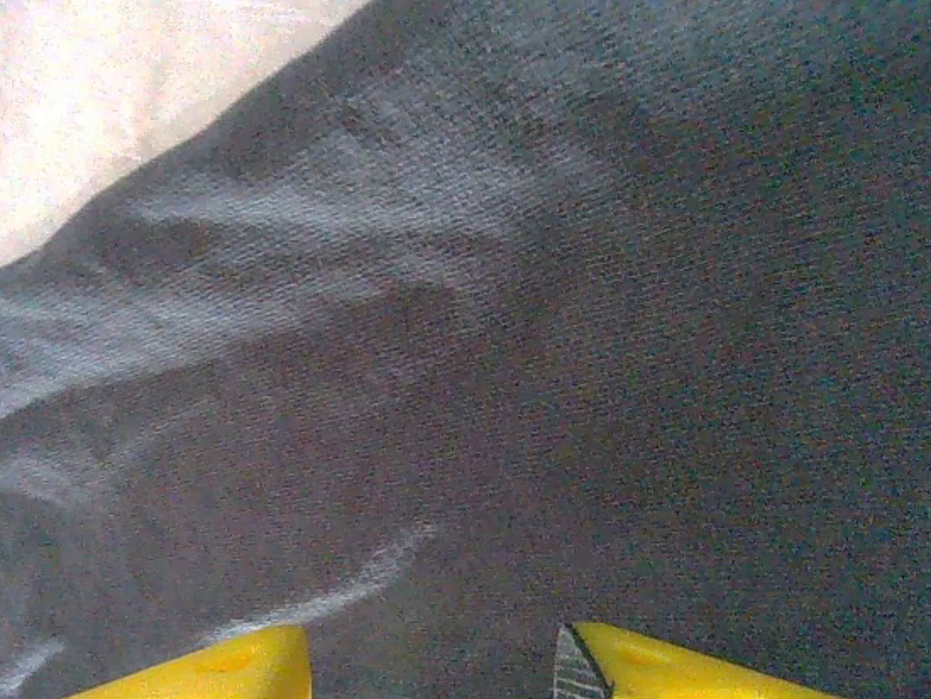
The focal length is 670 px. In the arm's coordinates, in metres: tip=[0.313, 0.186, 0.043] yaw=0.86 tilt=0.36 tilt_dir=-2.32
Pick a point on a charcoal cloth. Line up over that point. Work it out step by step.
Charcoal cloth: at (566, 339)
Where the gripper would land: (492, 535)
Offset right in the picture ≈ 0.010 m
Offset up in the picture ≈ 0.038 m
Picture right, in the arm's axes = (cos(yaw), sin(yaw)) = (cos(0.86), sin(0.86)) = (0.652, 0.758)
Picture up, in the arm's axes = (-sin(yaw), cos(yaw)) = (-0.758, 0.652)
Move = offset right × picture right + offset up × picture up = 0.010 × (0.652, 0.758) + 0.038 × (-0.758, 0.652) = (-0.022, 0.032) m
Goal = tip + move = (0.313, 0.186) + (-0.022, 0.032) = (0.291, 0.218) m
Distance to move = √((-0.022)² + 0.032²) = 0.039 m
Lined up already (within 0.02 m)? 0.039 ≥ 0.02, so no
